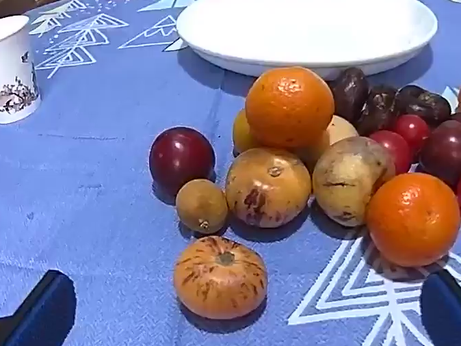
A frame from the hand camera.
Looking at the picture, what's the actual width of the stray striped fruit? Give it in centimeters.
4.0 cm

